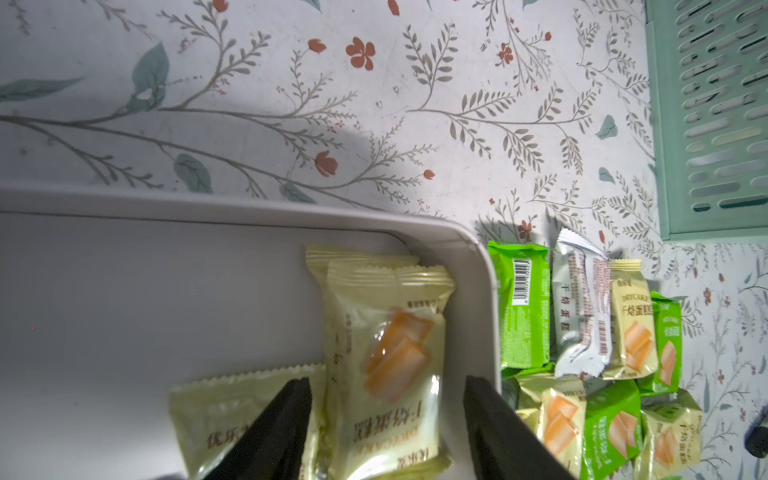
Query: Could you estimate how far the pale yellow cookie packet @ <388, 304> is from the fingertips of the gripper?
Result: The separation between the fingertips and the pale yellow cookie packet @ <388, 304> measures 0.029 m.
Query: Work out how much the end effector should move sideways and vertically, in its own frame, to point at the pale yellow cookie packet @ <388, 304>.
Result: In the gripper's frame, pointing the fingers straight at the pale yellow cookie packet @ <388, 304> calls for a shift of 0.002 m to the right and 0.026 m up.
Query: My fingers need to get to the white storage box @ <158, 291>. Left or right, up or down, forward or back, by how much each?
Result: For the tool tip to get to the white storage box @ <158, 291>, move it 0.084 m to the left, 0.026 m up and 0.020 m forward.
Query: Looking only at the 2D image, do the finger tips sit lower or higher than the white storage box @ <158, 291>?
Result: In the 2D image, the finger tips appear lower than the white storage box @ <158, 291>.
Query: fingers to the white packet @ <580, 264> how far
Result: The white packet @ <580, 264> sits 0.154 m from the gripper's fingertips.
